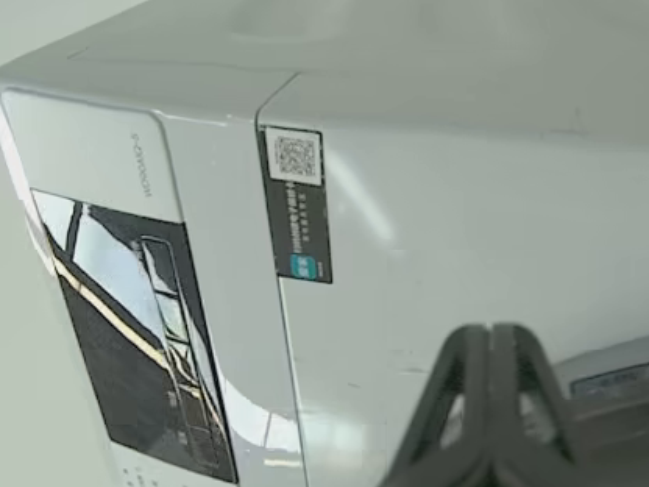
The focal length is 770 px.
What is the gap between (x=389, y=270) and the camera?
1.045 ft

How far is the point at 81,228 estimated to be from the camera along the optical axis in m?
0.369

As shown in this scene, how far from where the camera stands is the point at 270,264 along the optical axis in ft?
1.111

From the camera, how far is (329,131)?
306 millimetres

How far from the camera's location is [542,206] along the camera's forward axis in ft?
0.931

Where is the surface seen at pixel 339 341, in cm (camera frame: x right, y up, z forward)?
(0.6, -4.3, 34.4)

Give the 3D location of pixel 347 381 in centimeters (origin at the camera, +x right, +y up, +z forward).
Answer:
(1.0, -6.2, 35.3)

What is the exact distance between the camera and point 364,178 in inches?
11.95

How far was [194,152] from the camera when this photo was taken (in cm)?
32.8

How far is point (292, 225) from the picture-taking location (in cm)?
32.5

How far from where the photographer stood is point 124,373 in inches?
16.05
